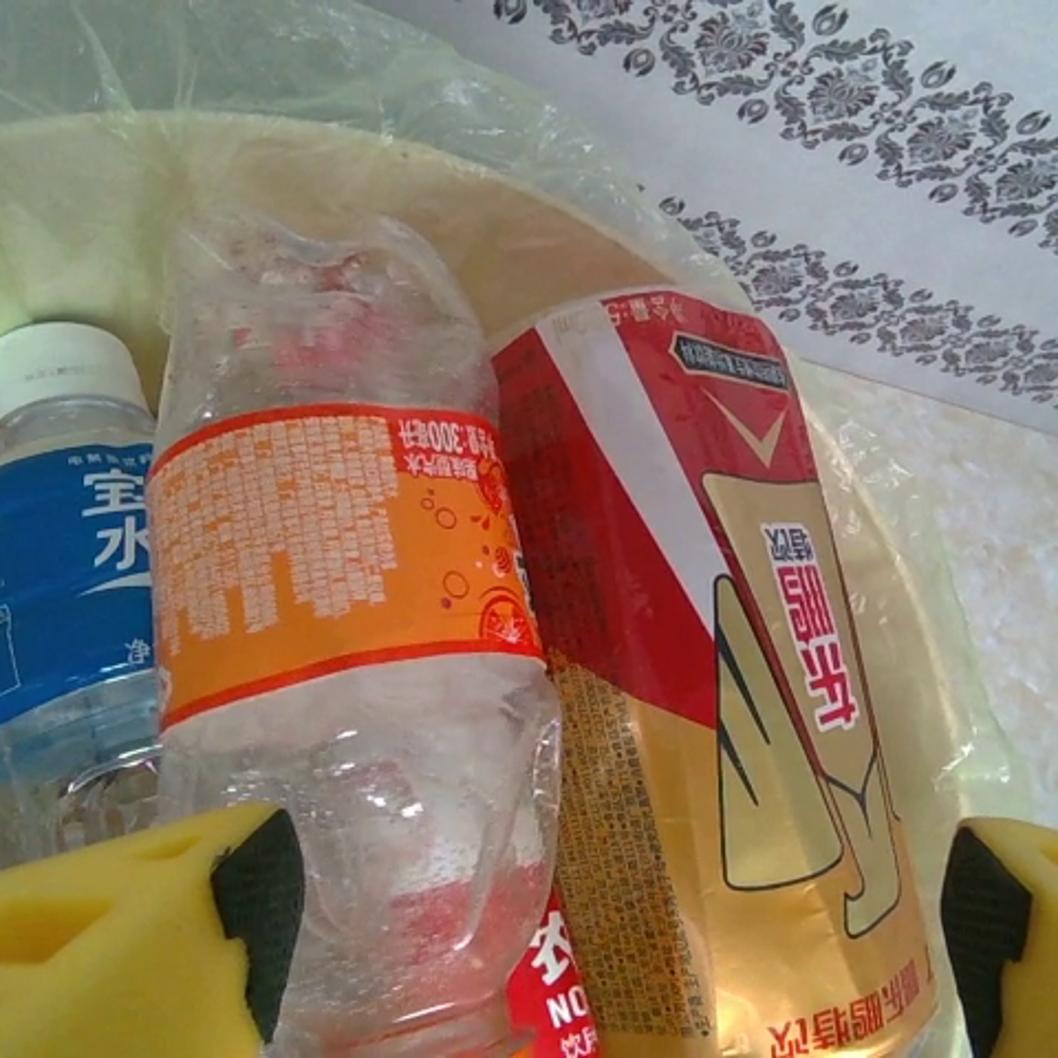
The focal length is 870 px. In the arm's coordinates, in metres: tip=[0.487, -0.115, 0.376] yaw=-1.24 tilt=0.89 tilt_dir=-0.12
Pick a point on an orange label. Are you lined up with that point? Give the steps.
Orange label: pixel (333, 549)
Where the gripper would land, going straight down: (496, 843)
Gap right in the image ≈ -0.027 m
Gap up in the image ≈ 0.040 m
Image right, in the arm's axes = (cos(yaw), sin(yaw)) = (cos(-1.24), sin(-1.24)) = (0.325, -0.946)
Image up, in the arm's axes = (-sin(yaw), cos(yaw)) = (0.946, 0.325)
Move = gap right × image right + gap up × image up = -0.027 × (0.325, -0.946) + 0.040 × (0.946, 0.325) = (0.029, 0.039) m
New position = tip + move = (0.487, -0.115) + (0.029, 0.039) = (0.516, -0.076) m
Length of the move = √(0.029² + 0.039²) = 0.049 m
Lined up (within 0.02 m)? 0.049 ≥ 0.02, so no
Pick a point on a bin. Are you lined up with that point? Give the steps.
Bin: pixel (56, 221)
Where the gripper would land, going straight down: (496, 843)
Gap right in the image ≈ -0.079 m
Gap up in the image ≈ 0.113 m
Image right, in the arm's axes = (cos(yaw), sin(yaw)) = (cos(-1.24), sin(-1.24)) = (0.325, -0.946)
Image up, in the arm's axes = (-sin(yaw), cos(yaw)) = (0.946, 0.325)
Move = gap right × image right + gap up × image up = -0.079 × (0.325, -0.946) + 0.113 × (0.946, 0.325) = (0.081, 0.111) m
New position = tip + move = (0.487, -0.115) + (0.081, 0.111) = (0.568, -0.004) m
Length of the move = √(0.081² + 0.111²) = 0.137 m
Lined up (within 0.02 m)? 0.137 ≥ 0.02, so no
